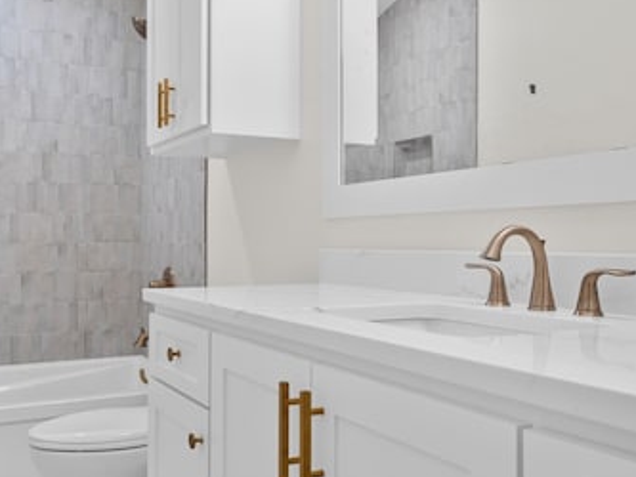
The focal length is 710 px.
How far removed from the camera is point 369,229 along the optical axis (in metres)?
1.81

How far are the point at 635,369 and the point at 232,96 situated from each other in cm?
146

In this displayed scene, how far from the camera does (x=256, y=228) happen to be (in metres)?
2.33

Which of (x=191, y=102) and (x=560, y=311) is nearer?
(x=560, y=311)

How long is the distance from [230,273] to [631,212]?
1585 mm

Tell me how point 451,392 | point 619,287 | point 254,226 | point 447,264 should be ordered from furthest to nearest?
point 254,226
point 447,264
point 619,287
point 451,392

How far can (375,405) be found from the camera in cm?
86

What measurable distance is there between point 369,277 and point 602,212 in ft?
2.07

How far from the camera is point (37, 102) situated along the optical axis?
3589 millimetres

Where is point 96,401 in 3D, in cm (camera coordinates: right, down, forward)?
(-89, 65, 276)

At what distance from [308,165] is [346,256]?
0.34 m

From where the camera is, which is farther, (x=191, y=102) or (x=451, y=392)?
(x=191, y=102)

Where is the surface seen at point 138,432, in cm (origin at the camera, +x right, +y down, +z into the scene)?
(-56, 60, 215)

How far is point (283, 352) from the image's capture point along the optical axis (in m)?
1.09

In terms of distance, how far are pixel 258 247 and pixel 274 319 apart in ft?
4.12

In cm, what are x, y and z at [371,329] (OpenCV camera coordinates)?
(7, 12, 93)

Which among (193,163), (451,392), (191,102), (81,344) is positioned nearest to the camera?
(451,392)

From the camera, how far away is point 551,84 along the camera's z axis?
1352 mm

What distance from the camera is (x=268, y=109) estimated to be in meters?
1.99

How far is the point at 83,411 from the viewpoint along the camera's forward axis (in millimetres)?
2707

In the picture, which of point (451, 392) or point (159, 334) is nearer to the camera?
point (451, 392)

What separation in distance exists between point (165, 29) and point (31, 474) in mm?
1708

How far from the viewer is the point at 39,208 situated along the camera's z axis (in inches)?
141
